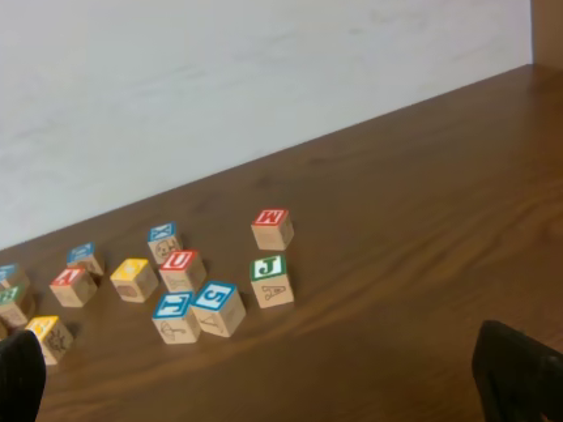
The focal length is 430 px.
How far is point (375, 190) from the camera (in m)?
0.464
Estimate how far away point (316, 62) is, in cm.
58.5
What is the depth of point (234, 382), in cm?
30.2
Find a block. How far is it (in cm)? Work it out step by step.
Position in the image: (271, 280)
Edge pixels: (266, 259), (276, 305)
Size in the image = √((276 - 266)² + (305 - 259)²) = 47 px
True size ≈ 3.9 cm
Depth = focal length · true size / size in the image = 430 · 3.9 / 47 = 35.7 cm
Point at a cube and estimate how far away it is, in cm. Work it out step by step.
Position in the image: (273, 230)
Edge pixels: (252, 229), (293, 229)
Size in the image = 293 - 252 = 41 px
True size ≈ 4.1 cm
Depth = focal length · true size / size in the image = 430 · 4.1 / 41 = 43.0 cm
